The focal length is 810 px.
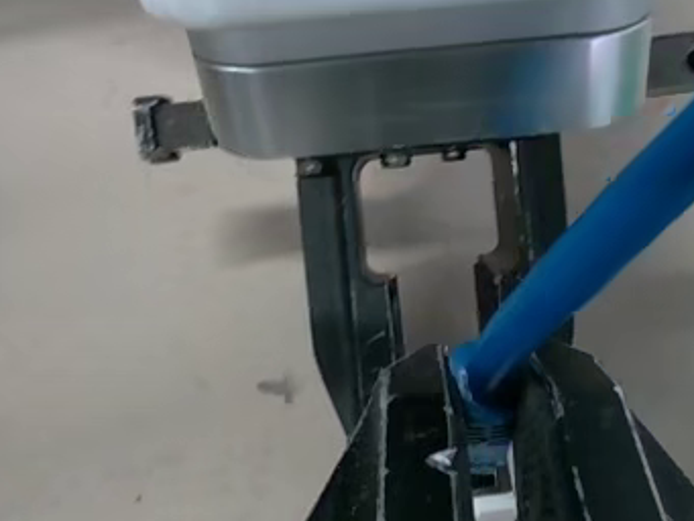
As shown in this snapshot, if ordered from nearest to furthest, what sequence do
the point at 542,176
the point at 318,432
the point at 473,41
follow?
the point at 473,41 < the point at 542,176 < the point at 318,432

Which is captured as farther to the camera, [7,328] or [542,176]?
[7,328]

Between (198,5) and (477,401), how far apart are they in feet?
0.17

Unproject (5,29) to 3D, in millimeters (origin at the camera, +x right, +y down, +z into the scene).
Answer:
(-86, -58, 210)

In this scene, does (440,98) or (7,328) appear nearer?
(440,98)

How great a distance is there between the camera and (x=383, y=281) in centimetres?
13.7

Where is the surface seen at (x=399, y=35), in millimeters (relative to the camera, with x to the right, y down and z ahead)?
(6, -25, 89)

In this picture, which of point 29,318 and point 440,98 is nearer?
point 440,98

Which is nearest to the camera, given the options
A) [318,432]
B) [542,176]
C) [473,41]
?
[473,41]

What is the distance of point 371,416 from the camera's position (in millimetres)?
76

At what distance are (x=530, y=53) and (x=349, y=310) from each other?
5.8 centimetres

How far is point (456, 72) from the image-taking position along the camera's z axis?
9.1 cm

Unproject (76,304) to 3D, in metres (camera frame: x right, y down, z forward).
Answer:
(-0.057, 0.009, 0.173)

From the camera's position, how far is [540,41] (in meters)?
0.09

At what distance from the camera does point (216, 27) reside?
0.288 feet

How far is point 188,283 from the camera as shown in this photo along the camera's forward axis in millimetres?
175

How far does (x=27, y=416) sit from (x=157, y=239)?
0.04 metres

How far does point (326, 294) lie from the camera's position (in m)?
0.14

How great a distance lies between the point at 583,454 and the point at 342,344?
0.226 ft

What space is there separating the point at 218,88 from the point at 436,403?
1.91 inches

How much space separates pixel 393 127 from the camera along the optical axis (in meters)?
0.10

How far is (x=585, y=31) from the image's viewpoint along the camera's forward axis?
8.9cm
